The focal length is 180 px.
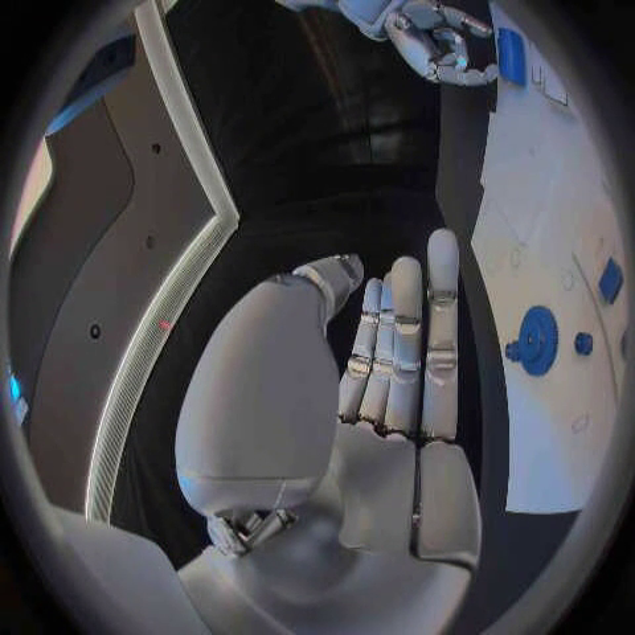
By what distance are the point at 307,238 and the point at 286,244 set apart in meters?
0.13

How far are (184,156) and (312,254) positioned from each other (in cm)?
129.1

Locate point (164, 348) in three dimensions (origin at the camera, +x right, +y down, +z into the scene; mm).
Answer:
(-1116, 181, 991)

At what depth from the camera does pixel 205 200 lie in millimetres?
1166

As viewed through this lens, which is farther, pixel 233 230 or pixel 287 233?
pixel 233 230

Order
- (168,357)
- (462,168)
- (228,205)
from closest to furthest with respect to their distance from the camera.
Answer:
(462,168) < (168,357) < (228,205)

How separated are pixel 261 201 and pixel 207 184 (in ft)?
1.64

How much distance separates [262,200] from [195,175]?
612mm

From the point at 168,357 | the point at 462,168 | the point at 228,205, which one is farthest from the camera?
the point at 228,205

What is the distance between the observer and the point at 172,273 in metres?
1.01

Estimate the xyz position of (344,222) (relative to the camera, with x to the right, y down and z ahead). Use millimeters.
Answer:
(121, -371, 825)

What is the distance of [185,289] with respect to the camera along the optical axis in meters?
1.09

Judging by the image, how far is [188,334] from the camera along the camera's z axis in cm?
95.0

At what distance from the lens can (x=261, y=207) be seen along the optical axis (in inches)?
51.13

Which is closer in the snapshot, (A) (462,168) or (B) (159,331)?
(A) (462,168)

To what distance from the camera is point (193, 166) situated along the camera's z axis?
3.358 feet

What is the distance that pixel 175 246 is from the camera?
102.1 cm

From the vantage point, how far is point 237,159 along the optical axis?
41.69 inches

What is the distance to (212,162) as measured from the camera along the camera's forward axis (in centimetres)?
114.4

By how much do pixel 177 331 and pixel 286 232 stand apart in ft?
3.05

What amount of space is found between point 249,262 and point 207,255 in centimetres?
51.5

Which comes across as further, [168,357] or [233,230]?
[233,230]

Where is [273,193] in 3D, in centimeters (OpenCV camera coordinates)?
(-33.9, -71.9, 115.8)
